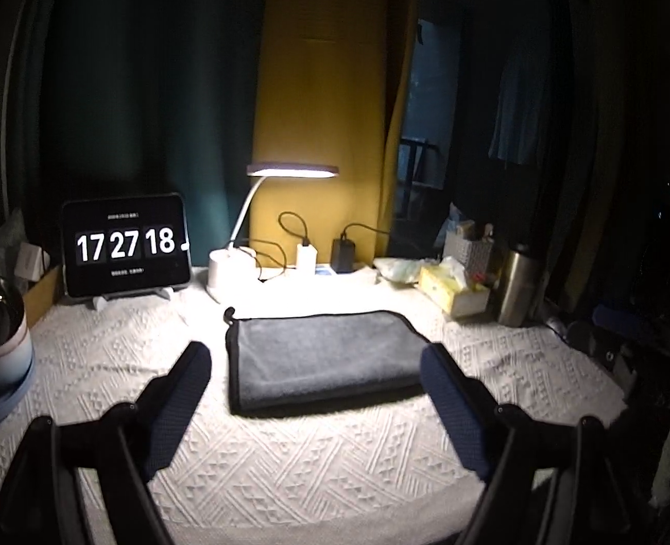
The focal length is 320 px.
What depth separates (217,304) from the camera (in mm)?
540

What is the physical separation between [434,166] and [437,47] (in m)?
1.110

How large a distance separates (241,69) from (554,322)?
0.836 metres

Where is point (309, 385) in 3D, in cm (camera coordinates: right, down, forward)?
(-3.0, 13.6, 36.2)

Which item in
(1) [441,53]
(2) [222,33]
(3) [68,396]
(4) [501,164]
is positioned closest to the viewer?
(3) [68,396]

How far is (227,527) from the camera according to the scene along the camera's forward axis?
196 mm

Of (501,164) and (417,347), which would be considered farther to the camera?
(501,164)

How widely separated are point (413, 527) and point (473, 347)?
352 millimetres

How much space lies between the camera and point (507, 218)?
1.920 meters

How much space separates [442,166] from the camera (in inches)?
96.58

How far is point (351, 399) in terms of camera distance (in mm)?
380

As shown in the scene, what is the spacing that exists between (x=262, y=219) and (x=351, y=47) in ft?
1.323

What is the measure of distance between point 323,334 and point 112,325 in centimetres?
34.7

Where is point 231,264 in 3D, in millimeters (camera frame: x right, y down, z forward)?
(-191, -14, 564)

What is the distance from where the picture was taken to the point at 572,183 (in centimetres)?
103.7

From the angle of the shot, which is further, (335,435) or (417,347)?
(417,347)

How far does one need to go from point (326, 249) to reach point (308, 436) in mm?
456

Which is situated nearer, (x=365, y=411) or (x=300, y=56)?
(x=365, y=411)

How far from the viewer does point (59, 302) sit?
16.46 inches

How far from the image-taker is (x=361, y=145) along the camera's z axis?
0.600 metres

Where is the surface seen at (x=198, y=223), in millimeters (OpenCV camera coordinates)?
(-281, -100, 602)

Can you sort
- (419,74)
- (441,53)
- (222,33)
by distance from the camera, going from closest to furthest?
(222,33) → (441,53) → (419,74)

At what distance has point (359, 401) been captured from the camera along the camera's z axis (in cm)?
37.9
